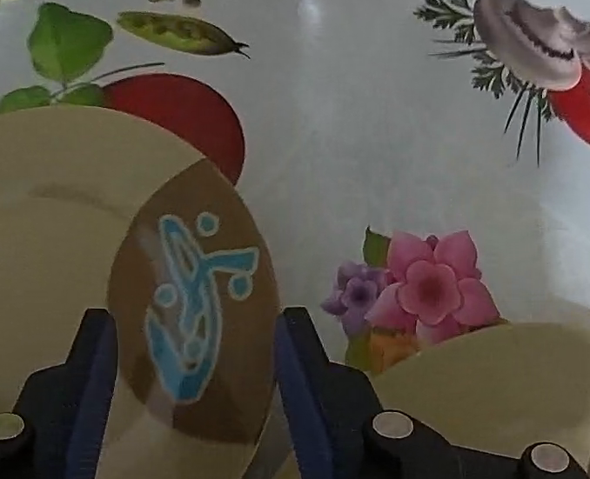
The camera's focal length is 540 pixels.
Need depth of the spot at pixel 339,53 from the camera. around 7.5 inches
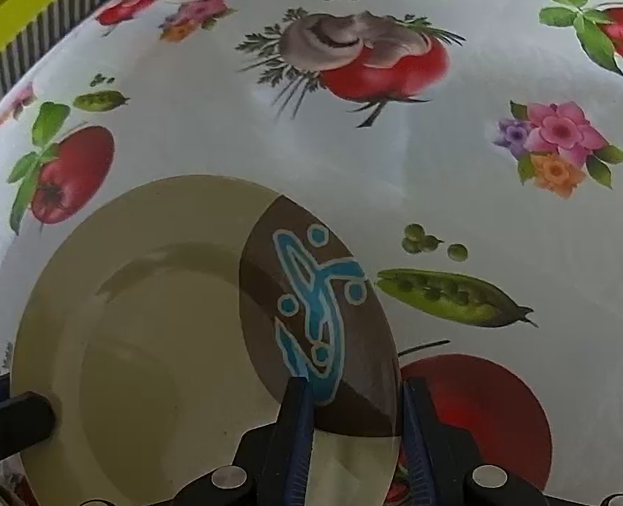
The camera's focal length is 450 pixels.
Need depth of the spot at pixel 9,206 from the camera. around 9.5 inches
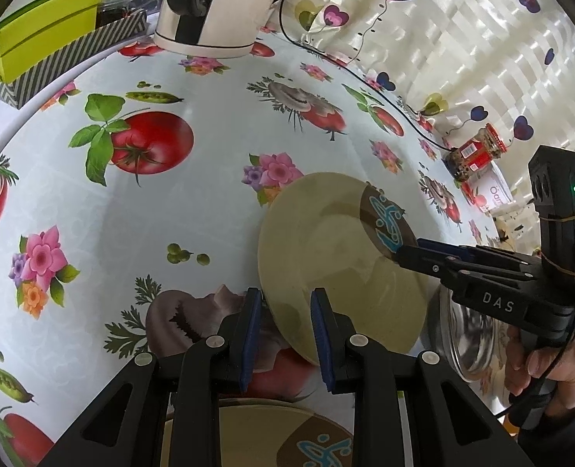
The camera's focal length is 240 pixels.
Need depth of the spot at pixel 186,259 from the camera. around 5.0 inches
